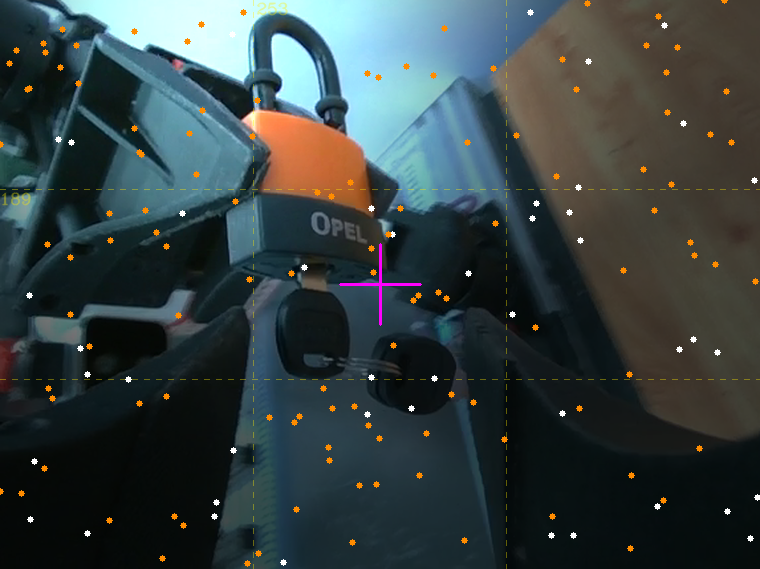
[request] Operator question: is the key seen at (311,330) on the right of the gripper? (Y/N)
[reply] N
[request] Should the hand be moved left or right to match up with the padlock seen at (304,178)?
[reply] left
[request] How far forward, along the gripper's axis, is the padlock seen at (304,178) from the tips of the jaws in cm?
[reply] ~3 centimetres
